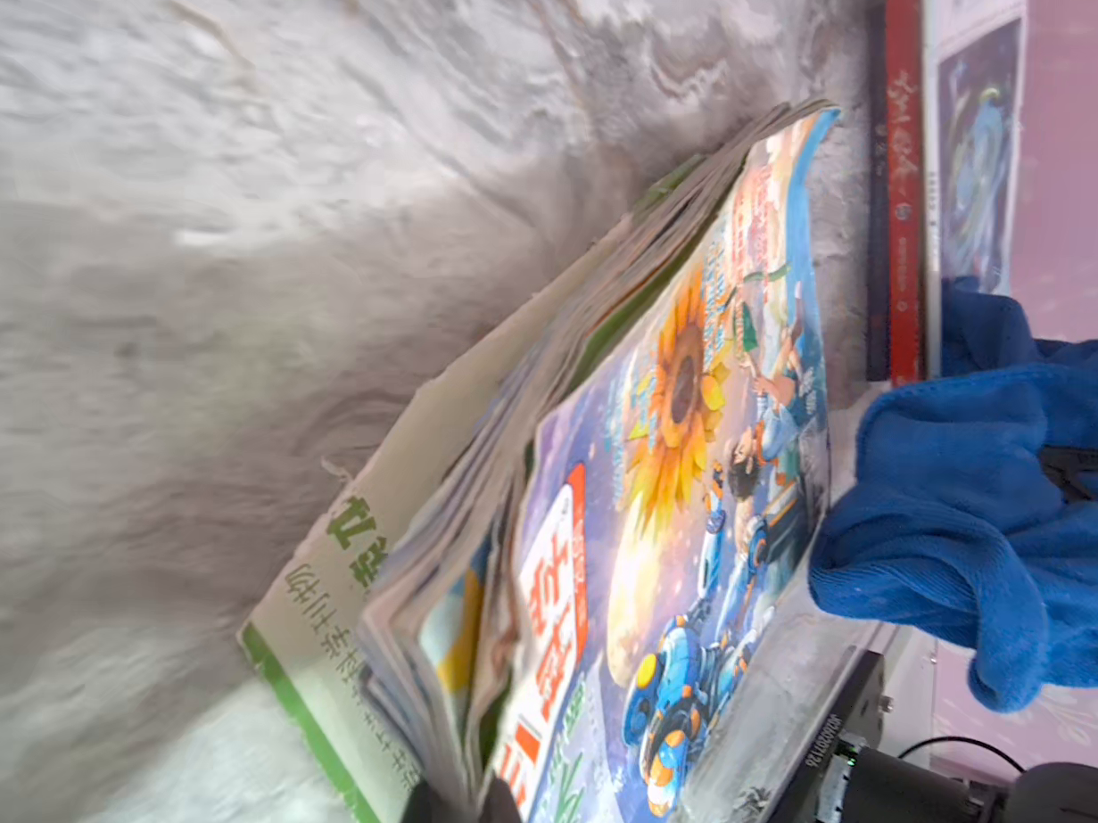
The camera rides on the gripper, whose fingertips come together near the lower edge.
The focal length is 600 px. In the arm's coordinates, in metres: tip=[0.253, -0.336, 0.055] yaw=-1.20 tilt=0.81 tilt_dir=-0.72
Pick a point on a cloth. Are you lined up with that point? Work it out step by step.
Cloth: at (954, 549)
Where the gripper would land if lowered vertically: (341, 715)
Gap right in the picture ≈ 0.219 m
Gap up in the picture ≈ 0.005 m
Picture right, in the arm's axes = (cos(yaw), sin(yaw)) = (cos(-1.20), sin(-1.20)) = (0.362, -0.932)
Picture up, in the arm's axes = (-sin(yaw), cos(yaw)) = (0.932, 0.362)
Move = gap right · picture right + gap up · picture up = 0.219 · (0.362, -0.932) + 0.005 · (0.932, 0.362) = (0.084, -0.202) m
Goal = tip + move = (0.253, -0.336) + (0.084, -0.202) = (0.337, -0.538) m
Distance to move = √(0.084² + (-0.202)²) = 0.219 m
Lined up (within 0.02 m)? 0.219 ≥ 0.02, so no
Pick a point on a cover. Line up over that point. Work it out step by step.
Cover: at (675, 501)
Where the gripper would land if lowered vertically: (341, 715)
Gap right in the picture ≈ 0.094 m
Gap up in the picture ≈ 0.032 m
Picture right, in the arm's axes = (cos(yaw), sin(yaw)) = (cos(-1.20), sin(-1.20)) = (0.362, -0.932)
Picture up, in the arm's axes = (-sin(yaw), cos(yaw)) = (0.932, 0.362)
Move = gap right · picture right + gap up · picture up = 0.094 · (0.362, -0.932) + 0.032 · (0.932, 0.362) = (0.064, -0.076) m
Goal = tip + move = (0.253, -0.336) + (0.064, -0.076) = (0.317, -0.412) m
Distance to move = √(0.064² + (-0.076)²) = 0.099 m
Lined up to begin with (within 0.02 m)? 0.099 ≥ 0.02, so no
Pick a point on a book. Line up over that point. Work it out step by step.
Book: at (961, 25)
Where the gripper would land if lowered vertically: (341, 715)
Gap right in the picture ≈ 0.350 m
Gap up in the picture ≈ 0.231 m
Picture right, in the arm's axes = (cos(yaw), sin(yaw)) = (cos(-1.20), sin(-1.20)) = (0.362, -0.932)
Picture up, in the arm's axes = (-sin(yaw), cos(yaw)) = (0.932, 0.362)
Move = gap right · picture right + gap up · picture up = 0.350 · (0.362, -0.932) + 0.231 · (0.932, 0.362) = (0.342, -0.243) m
Goal = tip + move = (0.253, -0.336) + (0.342, -0.243) = (0.595, -0.579) m
Distance to move = √(0.342² + (-0.243)²) = 0.420 m
Lined up to begin with (within 0.02 m)? 0.420 ≥ 0.02, so no
